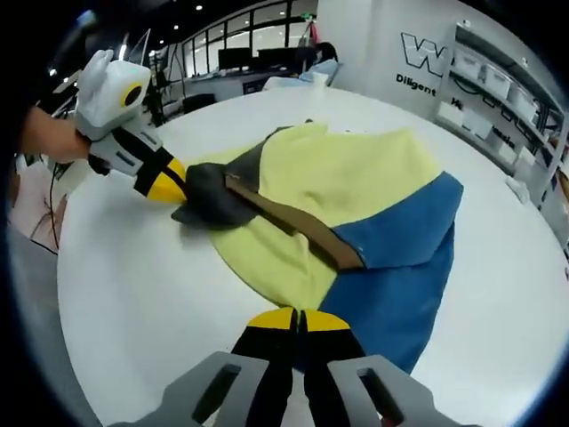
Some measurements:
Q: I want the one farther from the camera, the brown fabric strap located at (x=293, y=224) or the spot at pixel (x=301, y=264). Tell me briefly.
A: Farther: the brown fabric strap located at (x=293, y=224)
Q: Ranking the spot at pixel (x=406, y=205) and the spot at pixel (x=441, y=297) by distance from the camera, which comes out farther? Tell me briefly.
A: It would be the spot at pixel (x=406, y=205).
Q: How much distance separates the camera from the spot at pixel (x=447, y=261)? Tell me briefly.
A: It's roughly 138mm from the lens.
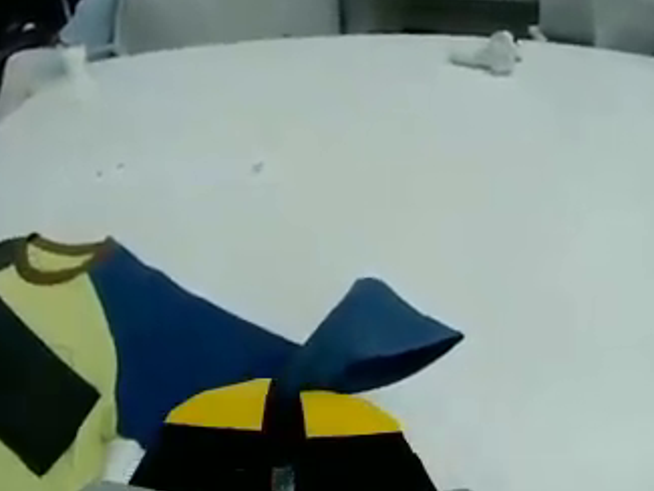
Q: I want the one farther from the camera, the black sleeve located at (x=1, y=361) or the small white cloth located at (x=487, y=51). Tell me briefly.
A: Farther: the small white cloth
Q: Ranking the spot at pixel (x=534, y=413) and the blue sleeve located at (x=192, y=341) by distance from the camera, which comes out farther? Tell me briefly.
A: It would be the blue sleeve located at (x=192, y=341).
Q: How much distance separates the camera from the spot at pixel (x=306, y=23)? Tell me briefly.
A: It's roughly 2389mm from the lens.
